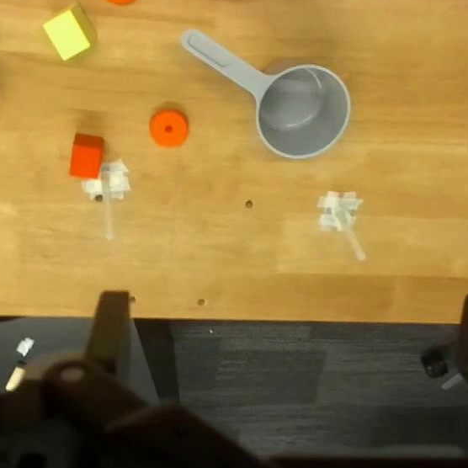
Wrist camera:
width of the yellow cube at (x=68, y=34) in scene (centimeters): 3.8
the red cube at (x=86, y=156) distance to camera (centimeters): 58.2
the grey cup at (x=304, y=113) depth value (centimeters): 60.8
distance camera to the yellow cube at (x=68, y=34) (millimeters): 535
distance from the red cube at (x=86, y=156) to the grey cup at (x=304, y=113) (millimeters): 217
